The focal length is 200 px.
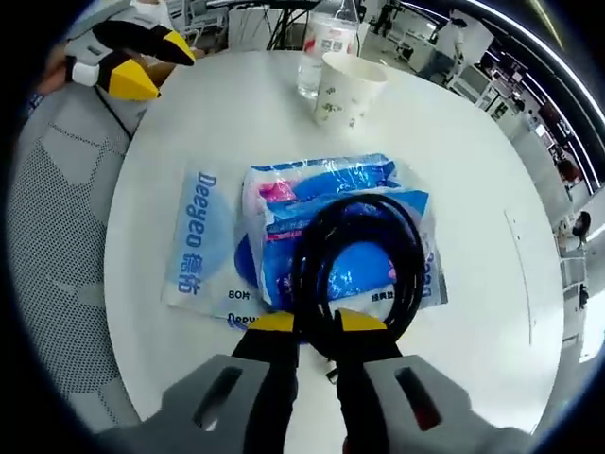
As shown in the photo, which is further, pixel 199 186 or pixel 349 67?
pixel 349 67

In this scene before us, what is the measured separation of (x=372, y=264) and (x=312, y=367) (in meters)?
0.088

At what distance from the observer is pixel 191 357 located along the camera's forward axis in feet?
0.325

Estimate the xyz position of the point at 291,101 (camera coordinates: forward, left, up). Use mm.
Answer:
(225, 25, 155)

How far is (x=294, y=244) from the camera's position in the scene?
4.77 inches

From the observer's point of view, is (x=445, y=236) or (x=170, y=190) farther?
(x=445, y=236)

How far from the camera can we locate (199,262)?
11.7 cm

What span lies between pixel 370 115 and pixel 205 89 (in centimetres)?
24.5

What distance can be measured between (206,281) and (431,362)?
0.664 feet

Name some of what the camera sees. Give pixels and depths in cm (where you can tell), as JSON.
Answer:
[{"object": "paper cup", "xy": [350, 87], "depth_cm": 14.7}, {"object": "water bottle", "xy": [321, 43]}, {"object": "black coiled cable", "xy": [359, 260]}, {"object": "white round worktop", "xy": [481, 311]}]

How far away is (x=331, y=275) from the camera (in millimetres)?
129

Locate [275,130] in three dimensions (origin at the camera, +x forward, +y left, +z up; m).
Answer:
(0.197, 0.038, 0.097)

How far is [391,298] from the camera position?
0.136 m

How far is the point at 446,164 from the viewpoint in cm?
24.0

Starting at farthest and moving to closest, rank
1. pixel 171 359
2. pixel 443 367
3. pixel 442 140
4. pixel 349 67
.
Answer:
pixel 442 140 → pixel 349 67 → pixel 443 367 → pixel 171 359

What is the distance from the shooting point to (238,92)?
0.221 metres

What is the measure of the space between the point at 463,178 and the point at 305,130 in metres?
0.247

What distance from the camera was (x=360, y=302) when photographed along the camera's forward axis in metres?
0.134
